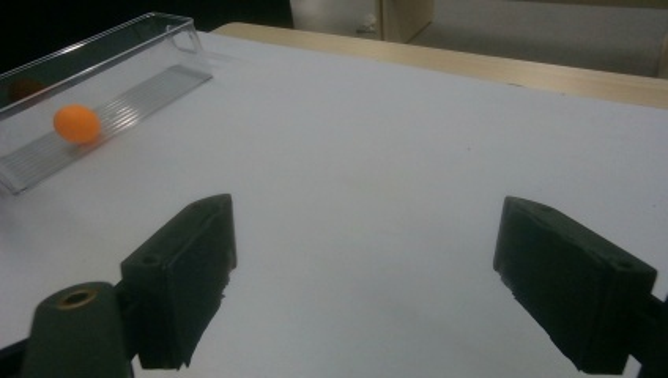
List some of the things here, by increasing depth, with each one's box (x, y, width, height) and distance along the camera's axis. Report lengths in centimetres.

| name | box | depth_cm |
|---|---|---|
| orange ball | [54, 104, 47, 39] | 34.9 |
| clear plastic tray | [0, 13, 211, 181] | 36.9 |

